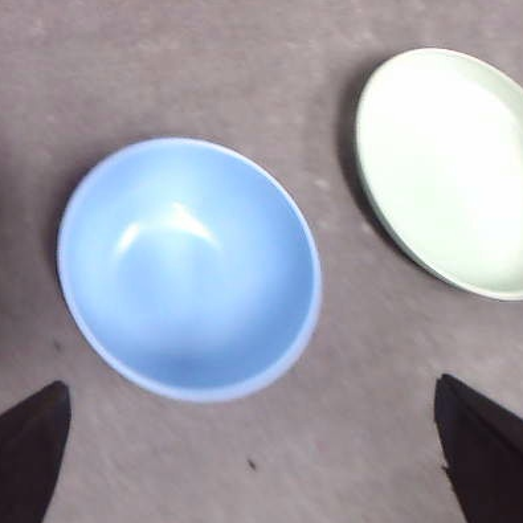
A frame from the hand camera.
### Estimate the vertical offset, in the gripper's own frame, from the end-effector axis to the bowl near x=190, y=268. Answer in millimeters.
61 millimeters down

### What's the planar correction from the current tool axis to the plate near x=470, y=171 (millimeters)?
167 millimeters right, then 35 millimeters down

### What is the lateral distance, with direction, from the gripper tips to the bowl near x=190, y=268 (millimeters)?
39 millimeters left

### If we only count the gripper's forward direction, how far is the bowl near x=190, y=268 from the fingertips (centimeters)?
22.0 centimeters

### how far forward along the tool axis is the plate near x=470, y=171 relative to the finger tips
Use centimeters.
35.7 centimeters

